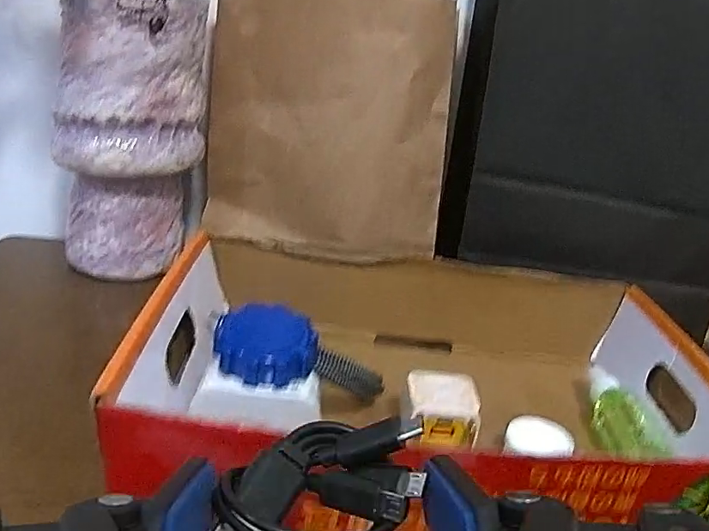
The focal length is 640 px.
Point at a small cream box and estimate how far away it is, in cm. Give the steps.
Pixel: (442, 406)
Endpoints: (402, 405), (479, 414)
Size in pixels = sqrt((479 - 402)^2 + (414 - 405)^2) = 78 px
Real size ≈ 4.3 cm
Distance from the camera = focal length * real size / size in pixels = 640 * 4.3 / 78 = 35.3 cm
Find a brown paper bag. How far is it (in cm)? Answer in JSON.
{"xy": [326, 118], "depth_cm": 51.8}
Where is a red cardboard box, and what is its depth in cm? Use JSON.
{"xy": [584, 479], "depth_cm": 25.4}
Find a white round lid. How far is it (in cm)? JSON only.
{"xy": [536, 436], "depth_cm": 35.4}
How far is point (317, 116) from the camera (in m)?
0.519
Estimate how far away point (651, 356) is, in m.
0.405
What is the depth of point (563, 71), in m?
0.451
